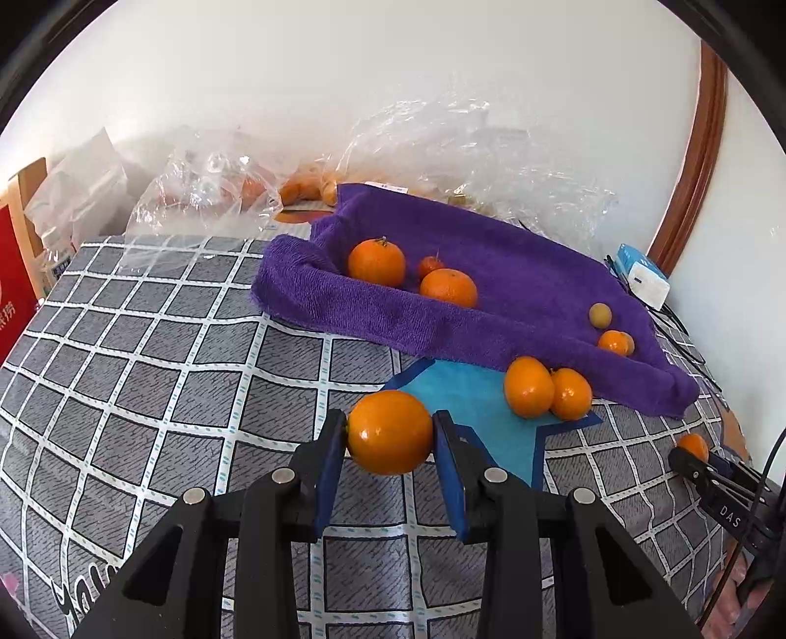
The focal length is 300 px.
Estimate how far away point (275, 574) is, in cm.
4.3
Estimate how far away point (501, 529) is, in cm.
5.5
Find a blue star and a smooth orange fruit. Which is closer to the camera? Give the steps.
Blue star: pixel (471, 397), depth ≈ 17.4 cm
Smooth orange fruit: pixel (390, 432), depth ≈ 10.1 cm
Depths: 10.1 < 17.4
Answer: smooth orange fruit
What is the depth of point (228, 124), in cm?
33.5
